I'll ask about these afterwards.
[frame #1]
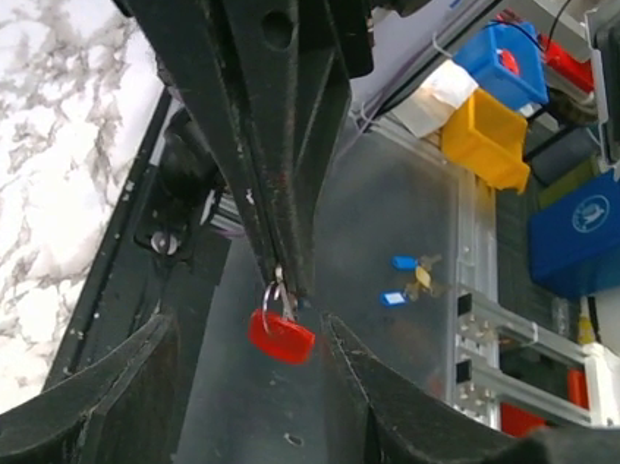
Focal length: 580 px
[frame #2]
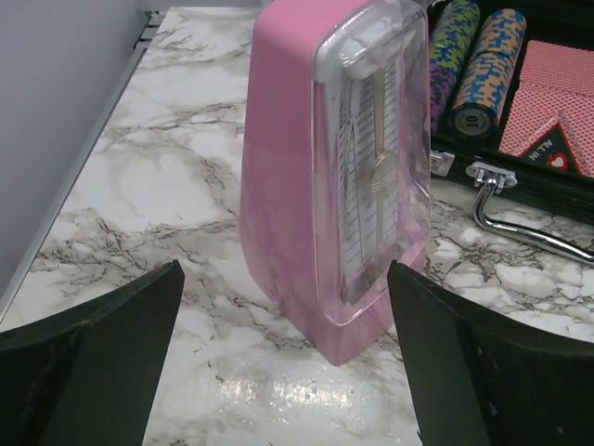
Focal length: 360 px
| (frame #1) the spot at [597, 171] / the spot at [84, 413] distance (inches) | 106 |
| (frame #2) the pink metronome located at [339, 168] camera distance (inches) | 5 |
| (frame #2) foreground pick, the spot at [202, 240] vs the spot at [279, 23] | spot at [279, 23] |
